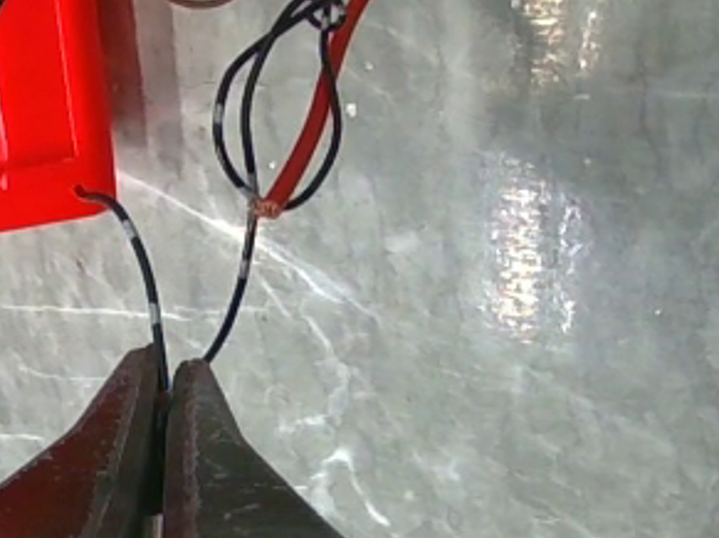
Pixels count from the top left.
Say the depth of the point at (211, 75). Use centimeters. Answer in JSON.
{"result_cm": 24}
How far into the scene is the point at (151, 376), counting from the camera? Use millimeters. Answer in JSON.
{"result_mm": 131}
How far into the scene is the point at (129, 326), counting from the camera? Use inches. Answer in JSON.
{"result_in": 11}
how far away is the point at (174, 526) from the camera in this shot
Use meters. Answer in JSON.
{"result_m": 0.08}
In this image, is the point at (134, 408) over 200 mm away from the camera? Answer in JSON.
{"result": false}
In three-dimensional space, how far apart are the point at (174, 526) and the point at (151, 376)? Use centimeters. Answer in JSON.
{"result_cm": 5}
